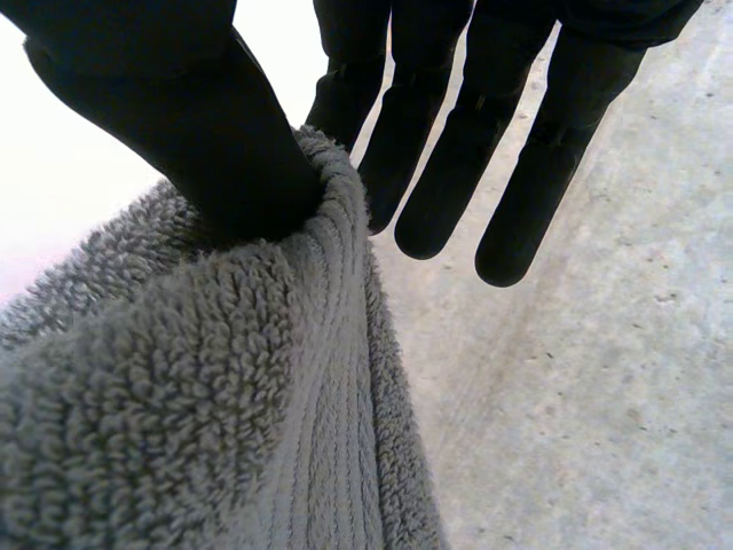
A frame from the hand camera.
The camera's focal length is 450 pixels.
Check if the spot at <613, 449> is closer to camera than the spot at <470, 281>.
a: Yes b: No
a
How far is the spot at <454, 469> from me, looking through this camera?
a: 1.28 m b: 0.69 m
b
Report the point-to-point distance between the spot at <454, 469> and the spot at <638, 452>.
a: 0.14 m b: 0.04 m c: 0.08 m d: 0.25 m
d
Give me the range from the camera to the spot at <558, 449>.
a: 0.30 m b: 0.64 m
b
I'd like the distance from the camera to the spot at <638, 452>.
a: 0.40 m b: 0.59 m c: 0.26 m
b
